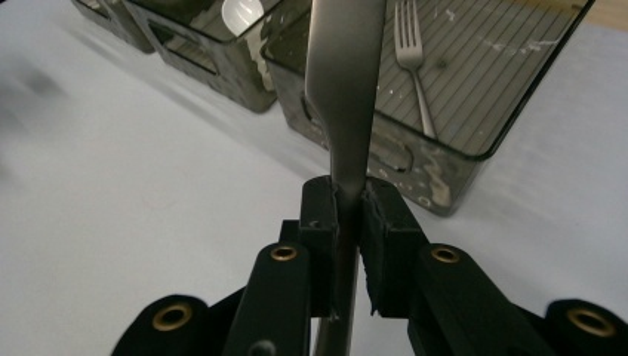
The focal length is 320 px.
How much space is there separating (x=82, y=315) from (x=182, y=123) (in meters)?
0.17

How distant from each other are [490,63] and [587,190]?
12.9cm

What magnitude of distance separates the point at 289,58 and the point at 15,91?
34.6 cm

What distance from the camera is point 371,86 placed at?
3.22 inches

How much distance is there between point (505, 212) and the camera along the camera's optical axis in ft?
0.68

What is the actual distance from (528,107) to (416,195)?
0.12 metres

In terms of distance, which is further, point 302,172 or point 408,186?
point 302,172

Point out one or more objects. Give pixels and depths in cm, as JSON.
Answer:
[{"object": "knife", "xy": [341, 82], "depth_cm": 8.2}]

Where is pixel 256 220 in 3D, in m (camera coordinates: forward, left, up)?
(0.234, 0.041, -0.031)

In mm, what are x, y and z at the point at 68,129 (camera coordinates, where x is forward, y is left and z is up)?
(316, 242, 48)

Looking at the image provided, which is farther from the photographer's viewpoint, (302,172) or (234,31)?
(234,31)

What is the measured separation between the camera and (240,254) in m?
0.22

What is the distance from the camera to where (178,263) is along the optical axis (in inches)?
8.94

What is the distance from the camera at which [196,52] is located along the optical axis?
10.87 inches

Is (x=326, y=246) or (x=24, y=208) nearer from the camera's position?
(x=326, y=246)

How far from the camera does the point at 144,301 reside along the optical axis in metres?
0.22

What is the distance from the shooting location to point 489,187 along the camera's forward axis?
219mm

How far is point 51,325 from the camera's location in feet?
0.72
